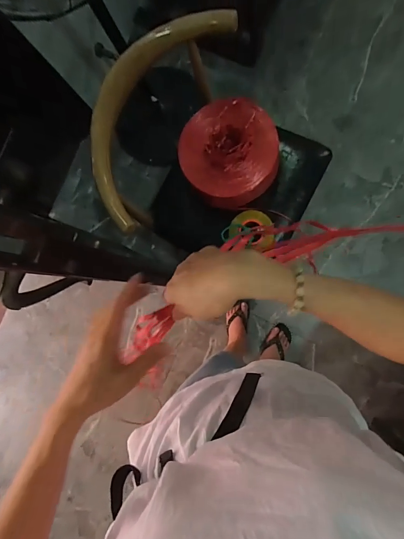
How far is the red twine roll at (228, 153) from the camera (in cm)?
89.4
